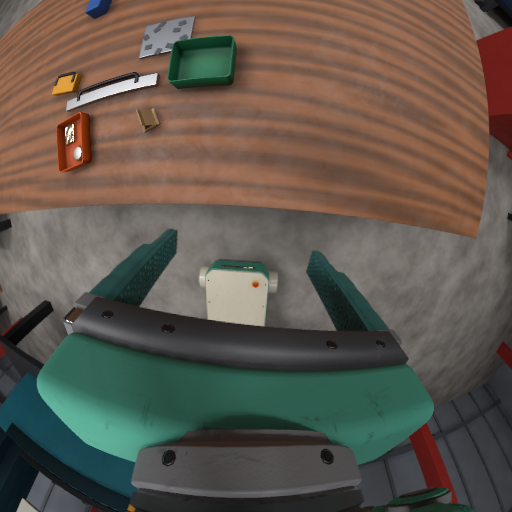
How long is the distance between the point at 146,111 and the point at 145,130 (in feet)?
0.133

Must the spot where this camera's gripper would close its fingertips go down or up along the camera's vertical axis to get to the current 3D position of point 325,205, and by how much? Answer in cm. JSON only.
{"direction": "up", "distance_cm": 9.7}

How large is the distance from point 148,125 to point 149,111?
3.1 cm

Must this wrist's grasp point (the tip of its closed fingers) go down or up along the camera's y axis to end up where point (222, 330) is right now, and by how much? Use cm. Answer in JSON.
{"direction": "down", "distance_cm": 3.0}

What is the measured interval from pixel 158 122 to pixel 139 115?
46 millimetres

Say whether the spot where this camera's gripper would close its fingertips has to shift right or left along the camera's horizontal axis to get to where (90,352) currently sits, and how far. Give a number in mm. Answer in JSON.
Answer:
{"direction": "left", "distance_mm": 37}

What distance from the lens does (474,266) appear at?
1340 mm

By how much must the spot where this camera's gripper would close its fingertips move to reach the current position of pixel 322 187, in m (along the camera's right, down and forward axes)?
(0.142, -0.130, 0.199)

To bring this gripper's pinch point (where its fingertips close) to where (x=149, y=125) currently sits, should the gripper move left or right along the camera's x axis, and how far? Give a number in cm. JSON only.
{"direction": "left", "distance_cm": 20.3}

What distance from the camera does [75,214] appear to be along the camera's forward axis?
4.275ft

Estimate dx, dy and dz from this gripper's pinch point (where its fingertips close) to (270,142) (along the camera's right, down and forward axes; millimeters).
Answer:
(39, -210, 171)

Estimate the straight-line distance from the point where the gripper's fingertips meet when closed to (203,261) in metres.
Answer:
1.241

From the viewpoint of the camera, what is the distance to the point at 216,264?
4.071ft

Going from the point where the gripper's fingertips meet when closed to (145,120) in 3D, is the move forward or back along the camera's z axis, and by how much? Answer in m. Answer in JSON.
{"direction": "forward", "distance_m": 0.128}

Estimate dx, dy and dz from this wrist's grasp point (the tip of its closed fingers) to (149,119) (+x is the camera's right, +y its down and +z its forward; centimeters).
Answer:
(-19.9, -26.5, 13.5)

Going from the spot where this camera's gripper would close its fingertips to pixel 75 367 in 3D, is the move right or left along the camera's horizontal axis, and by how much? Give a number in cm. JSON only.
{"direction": "left", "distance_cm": 3.8}

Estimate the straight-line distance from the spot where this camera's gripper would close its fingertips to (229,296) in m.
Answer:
1.065

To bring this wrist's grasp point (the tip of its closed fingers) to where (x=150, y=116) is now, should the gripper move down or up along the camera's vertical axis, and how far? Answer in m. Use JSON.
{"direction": "up", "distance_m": 0.274}

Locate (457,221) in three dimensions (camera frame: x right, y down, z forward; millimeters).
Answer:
(534, -91, 408)

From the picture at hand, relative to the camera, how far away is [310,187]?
0.408 metres
